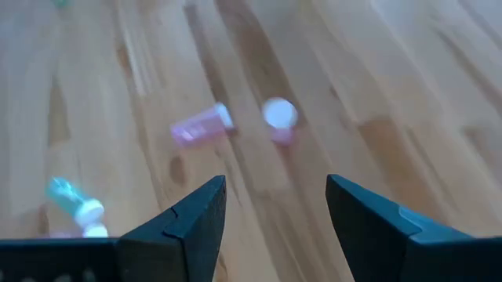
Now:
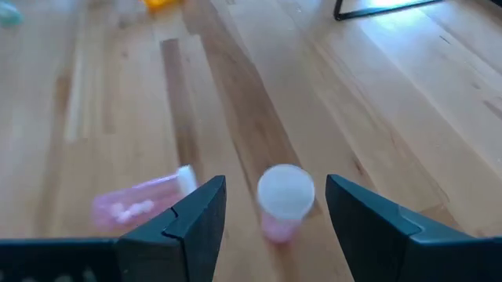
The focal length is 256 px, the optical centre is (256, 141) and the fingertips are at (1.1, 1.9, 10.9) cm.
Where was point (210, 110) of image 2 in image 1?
[230, 61]
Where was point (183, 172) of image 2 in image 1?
[221, 110]
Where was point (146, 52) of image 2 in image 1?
[174, 18]
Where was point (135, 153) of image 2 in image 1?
[184, 98]
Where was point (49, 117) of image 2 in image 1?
[121, 80]
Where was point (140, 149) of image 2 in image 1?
[187, 94]
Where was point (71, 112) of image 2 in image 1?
[135, 75]
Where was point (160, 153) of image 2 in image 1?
[201, 96]
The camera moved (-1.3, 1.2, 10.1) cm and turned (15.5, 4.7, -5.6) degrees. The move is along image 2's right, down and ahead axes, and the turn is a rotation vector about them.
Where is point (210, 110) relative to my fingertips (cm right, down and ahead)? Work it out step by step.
In image 1: (230, 61)
Lens distortion: small
With the camera's turn undone = (230, 61) rotated by (-15.5, -4.7, 5.6) degrees = (215, 129)
Parallax in y = 129 - 110 = 19 px
Pixels from centre = 129 - 141 = -12 px
Depth = (focal length × move down - pixels from centre × move ahead) / parallax = (256 × 1.2 - (-12) × 10.1) / 19 = (307.2 - (-121.2)) / 19 = 428.4 / 19 = 22.5 cm
Right of the camera = (x - centre x) × depth / focal length = (210 - 256) × 22.5 / 256 = -4.0 cm
Down from the camera = (y - centre y) × depth / focal length = (110 - 141) × 22.5 / 256 = -2.7 cm
Offset = (right, down, depth) - fingertips = (-4.0, -2.7, 22.5) - (1.1, 1.9, 10.9) = (-5.1, -4.6, 11.6) cm
Between the fingers? no
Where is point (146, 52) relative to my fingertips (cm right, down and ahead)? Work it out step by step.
In image 1: (174, 18)
Lens distortion: small
With the camera's turn undone = (174, 18) rotated by (-15.5, -4.7, 5.6) degrees = (167, 85)
Parallax in y = 85 - 52 = 33 px
Pixels from centre = 85 - 141 = -56 px
Depth = (focal length × move down - pixels from centre × move ahead) / parallax = (256 × 1.2 - (-56) × 10.1) / 33 = (307.2 - (-565.6)) / 33 = 872.8 / 33 = 26.4 cm
Right of the camera = (x - centre x) × depth / focal length = (146 - 256) × 26.4 / 256 = -11.3 cm
Down from the camera = (y - centre y) × depth / focal length = (52 - 141) × 26.4 / 256 = -9.2 cm
Offset = (right, down, depth) - fingertips = (-11.3, -9.2, 26.4) - (1.1, 1.9, 10.9) = (-12.4, -11.1, 15.5) cm
Between the fingers? no
